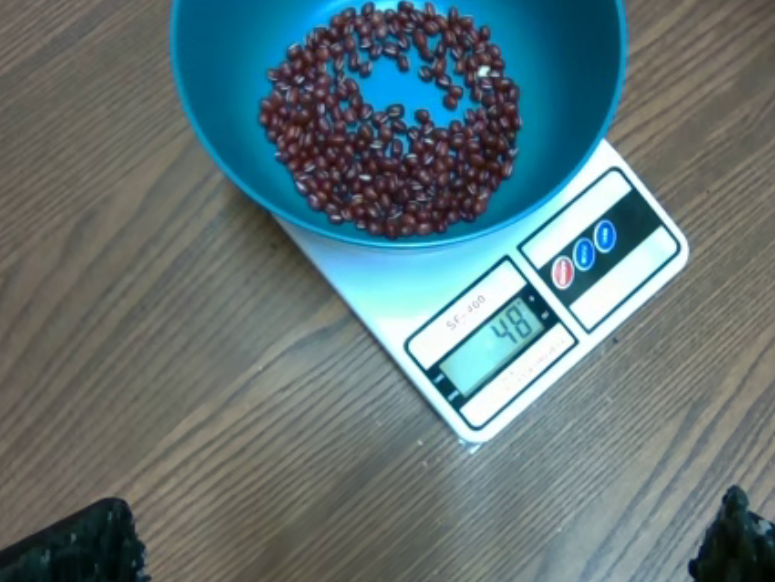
| the scale located at x=547, y=312 left-right relation to gripper | right |
| the scale located at x=547, y=312 forward offset from fingertips along the gripper's pointing direction | 191 millimeters |
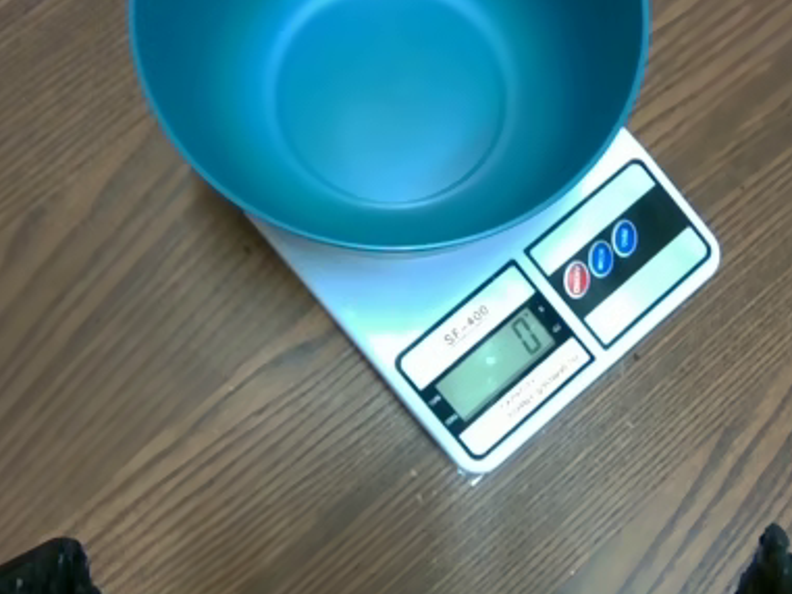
| the white scale located at x=560, y=339 left-right relation to gripper | right |
| the empty blue bowl located at x=385, y=90 forward offset from fingertips along the gripper's pointing direction | 223 millimeters |
